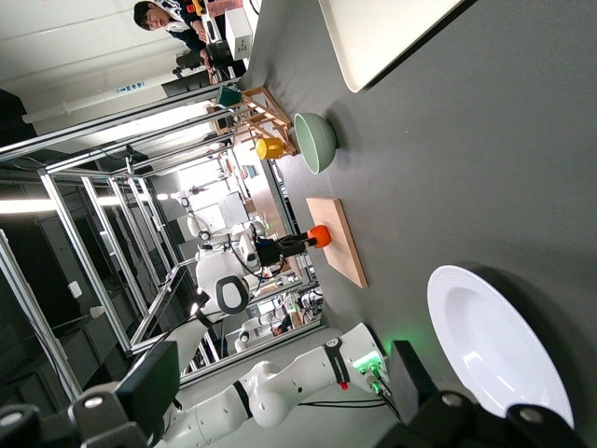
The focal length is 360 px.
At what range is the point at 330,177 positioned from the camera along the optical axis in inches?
34.99

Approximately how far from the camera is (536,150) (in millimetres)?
295

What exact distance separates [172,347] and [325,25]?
602mm

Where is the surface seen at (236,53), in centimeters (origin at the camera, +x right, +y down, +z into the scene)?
(-23.5, -61.8, 129.2)

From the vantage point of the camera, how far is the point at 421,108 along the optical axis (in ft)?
1.402

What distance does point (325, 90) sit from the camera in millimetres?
707

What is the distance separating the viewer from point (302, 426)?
3.470 feet

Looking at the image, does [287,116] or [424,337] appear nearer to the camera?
[424,337]

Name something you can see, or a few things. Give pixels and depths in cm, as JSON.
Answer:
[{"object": "plate", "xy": [493, 355], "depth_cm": 45.4}]

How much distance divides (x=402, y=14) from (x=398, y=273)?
0.443 metres

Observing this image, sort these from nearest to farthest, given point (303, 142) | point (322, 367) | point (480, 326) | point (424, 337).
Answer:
point (480, 326)
point (424, 337)
point (303, 142)
point (322, 367)

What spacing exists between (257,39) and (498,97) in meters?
0.949

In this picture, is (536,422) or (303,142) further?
(303,142)

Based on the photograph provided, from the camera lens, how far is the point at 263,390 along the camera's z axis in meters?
0.936

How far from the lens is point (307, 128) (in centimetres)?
71.4

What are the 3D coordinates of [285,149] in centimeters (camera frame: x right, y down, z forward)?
(-5.1, -24.4, 116.8)

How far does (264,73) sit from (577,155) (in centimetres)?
107.0

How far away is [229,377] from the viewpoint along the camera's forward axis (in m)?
1.509
